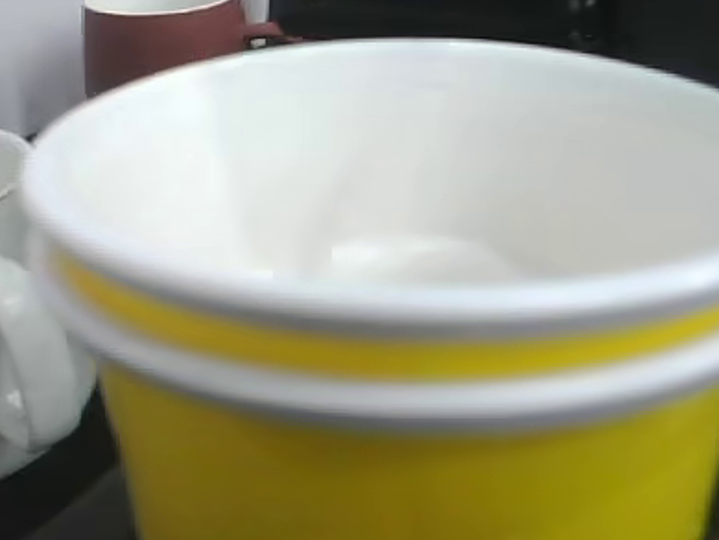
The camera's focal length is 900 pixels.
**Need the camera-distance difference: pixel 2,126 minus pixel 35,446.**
Pixel 2,126 is 0.251 metres farther back.

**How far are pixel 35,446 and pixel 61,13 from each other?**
They're about 0.342 metres apart.

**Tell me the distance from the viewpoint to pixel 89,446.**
Estimated at 0.282 metres.

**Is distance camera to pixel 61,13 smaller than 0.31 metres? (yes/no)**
No.

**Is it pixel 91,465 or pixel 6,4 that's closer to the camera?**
Pixel 91,465, I think.

